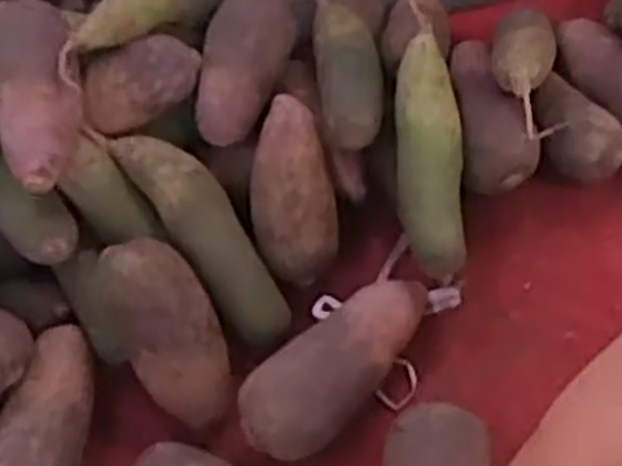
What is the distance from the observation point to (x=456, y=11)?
99.7cm

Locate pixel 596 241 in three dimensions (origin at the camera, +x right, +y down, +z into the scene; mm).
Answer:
(255, 8, 832)

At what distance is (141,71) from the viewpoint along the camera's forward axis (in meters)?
0.84

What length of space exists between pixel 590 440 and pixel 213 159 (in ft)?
1.95

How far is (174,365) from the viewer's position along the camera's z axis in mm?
782

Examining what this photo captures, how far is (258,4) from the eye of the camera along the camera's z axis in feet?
2.89

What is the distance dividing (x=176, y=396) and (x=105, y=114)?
24.6 cm

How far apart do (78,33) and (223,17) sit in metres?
0.12

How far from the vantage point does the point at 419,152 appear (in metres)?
0.81

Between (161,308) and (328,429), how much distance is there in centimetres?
15.9

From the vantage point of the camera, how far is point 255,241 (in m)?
0.83

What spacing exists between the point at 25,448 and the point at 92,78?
1.010ft

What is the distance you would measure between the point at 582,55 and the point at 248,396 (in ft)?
1.44

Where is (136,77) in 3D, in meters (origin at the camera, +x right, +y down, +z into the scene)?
(-0.143, -0.132, 0.839)

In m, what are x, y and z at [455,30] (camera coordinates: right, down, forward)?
(0.148, -0.207, 0.966)

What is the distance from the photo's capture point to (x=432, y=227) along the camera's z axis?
78.1 cm

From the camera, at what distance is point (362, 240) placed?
0.85 metres

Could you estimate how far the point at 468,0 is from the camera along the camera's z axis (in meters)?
1.00
